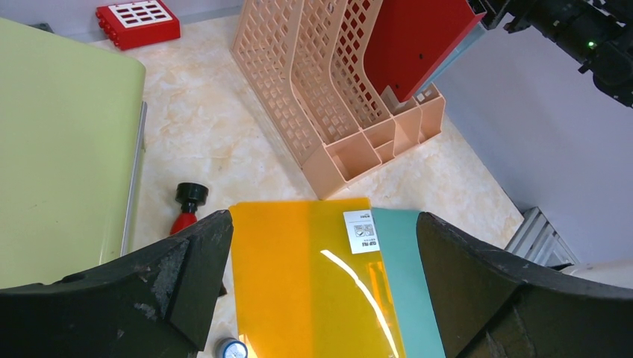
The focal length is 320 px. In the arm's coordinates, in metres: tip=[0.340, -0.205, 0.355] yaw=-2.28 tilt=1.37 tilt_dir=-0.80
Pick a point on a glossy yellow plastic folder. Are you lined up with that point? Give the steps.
Glossy yellow plastic folder: pixel (315, 302)
Going straight down, the gripper lands at: (221, 301)
Offset right in the picture ≈ 0.134 m
Offset up in the picture ≈ 0.006 m
Picture right, in the arm's axes = (cos(yaw), sin(yaw)) = (cos(-2.28), sin(-2.28)) = (-0.651, -0.759)
Picture up, in the arm's axes = (-sin(yaw), cos(yaw)) = (0.759, -0.651)
Move = offset right × picture right + offset up × picture up = 0.134 × (-0.651, -0.759) + 0.006 × (0.759, -0.651) = (-0.083, -0.106) m
New position = tip + move = (0.340, -0.205) + (-0.083, -0.106) = (0.257, -0.311) m
Distance to move = √((-0.083)² + (-0.106)²) = 0.135 m
Lined up (within 0.02 m)? 0.135 ≥ 0.02, so no
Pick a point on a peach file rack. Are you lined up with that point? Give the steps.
Peach file rack: pixel (284, 48)
Going straight down, the gripper lands at: (221, 301)
Offset right in the picture ≈ 0.022 m
Offset up in the picture ≈ 0.337 m
Picture right, in the arm's axes = (cos(yaw), sin(yaw)) = (cos(-2.28), sin(-2.28)) = (-0.651, -0.759)
Picture up, in the arm's axes = (-sin(yaw), cos(yaw)) = (0.759, -0.651)
Move = offset right × picture right + offset up × picture up = 0.022 × (-0.651, -0.759) + 0.337 × (0.759, -0.651) = (0.241, -0.236) m
New position = tip + move = (0.340, -0.205) + (0.241, -0.236) = (0.581, -0.441) m
Distance to move = √(0.241² + (-0.236)²) = 0.337 m
Lined up (within 0.02 m)? 0.337 ≥ 0.02, so no
